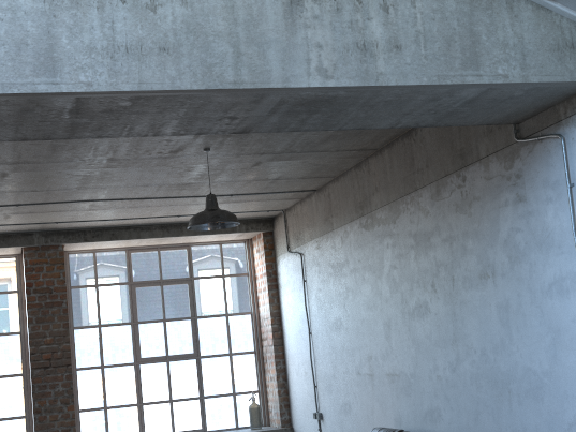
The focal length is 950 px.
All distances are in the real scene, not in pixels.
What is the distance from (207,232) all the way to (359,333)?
3.76m

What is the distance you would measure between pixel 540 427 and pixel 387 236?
313 centimetres

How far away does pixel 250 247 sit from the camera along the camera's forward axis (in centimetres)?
1473

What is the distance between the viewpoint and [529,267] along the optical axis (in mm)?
7208

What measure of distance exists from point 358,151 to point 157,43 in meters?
4.79

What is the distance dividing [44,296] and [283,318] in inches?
134

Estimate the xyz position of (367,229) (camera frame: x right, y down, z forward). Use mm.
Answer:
(867, 153, 10408)

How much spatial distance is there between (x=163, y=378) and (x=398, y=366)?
537 cm

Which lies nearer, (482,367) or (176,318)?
(482,367)

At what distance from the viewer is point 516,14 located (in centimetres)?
612

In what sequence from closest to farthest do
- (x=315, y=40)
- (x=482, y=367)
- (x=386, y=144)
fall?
(x=315, y=40)
(x=482, y=367)
(x=386, y=144)

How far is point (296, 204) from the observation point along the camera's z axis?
42.3 feet

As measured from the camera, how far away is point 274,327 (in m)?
13.9

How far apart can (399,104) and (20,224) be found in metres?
7.45

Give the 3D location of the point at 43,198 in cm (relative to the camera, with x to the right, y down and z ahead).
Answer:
(-279, -20, 1080)

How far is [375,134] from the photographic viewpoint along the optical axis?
30.4 feet

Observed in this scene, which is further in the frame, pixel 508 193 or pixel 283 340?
pixel 283 340

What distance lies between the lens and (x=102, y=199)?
442 inches

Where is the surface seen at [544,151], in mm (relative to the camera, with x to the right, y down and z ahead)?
(1857, -466, 6924)

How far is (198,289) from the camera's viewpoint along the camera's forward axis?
14.5m

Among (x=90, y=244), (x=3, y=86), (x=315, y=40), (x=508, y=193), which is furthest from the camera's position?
(x=90, y=244)

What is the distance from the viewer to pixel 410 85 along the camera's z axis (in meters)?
5.83
